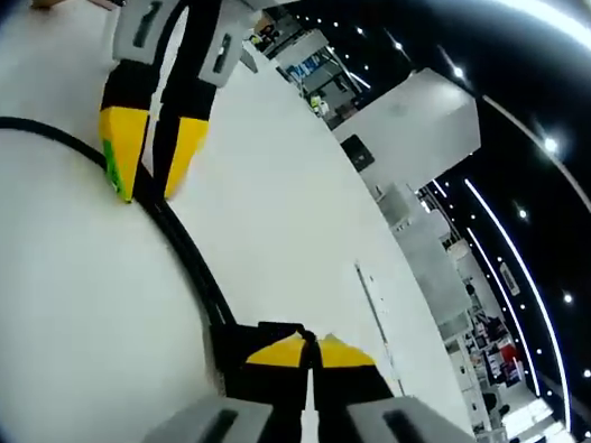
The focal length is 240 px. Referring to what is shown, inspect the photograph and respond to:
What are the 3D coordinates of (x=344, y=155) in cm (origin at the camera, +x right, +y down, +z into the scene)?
(26.1, -35.5, 120.9)

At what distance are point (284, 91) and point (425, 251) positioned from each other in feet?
3.042

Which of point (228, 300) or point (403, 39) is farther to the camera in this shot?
point (403, 39)

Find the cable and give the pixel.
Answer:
(185, 245)

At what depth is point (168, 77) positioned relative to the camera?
106 mm

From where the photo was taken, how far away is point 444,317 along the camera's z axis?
72.8 centimetres

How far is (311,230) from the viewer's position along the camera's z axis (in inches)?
11.22

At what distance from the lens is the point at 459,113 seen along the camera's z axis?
7.591 ft

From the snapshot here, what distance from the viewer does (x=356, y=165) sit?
263.3 centimetres

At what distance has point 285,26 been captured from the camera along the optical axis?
4.620m

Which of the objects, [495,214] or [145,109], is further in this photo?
[495,214]

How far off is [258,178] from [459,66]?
144.22 inches

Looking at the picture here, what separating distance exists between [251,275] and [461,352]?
7.507 feet

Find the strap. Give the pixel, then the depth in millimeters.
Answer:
[239, 339], 112 millimeters

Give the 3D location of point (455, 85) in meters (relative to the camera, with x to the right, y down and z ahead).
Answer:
(2.181, -1.903, 2.297)

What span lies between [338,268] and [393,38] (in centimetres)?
448.1

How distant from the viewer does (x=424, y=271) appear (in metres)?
0.878

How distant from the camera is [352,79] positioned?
5.130m

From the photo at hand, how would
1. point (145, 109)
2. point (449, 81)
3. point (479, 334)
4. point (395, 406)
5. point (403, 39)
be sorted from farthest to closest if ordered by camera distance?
point (479, 334) → point (403, 39) → point (449, 81) → point (145, 109) → point (395, 406)
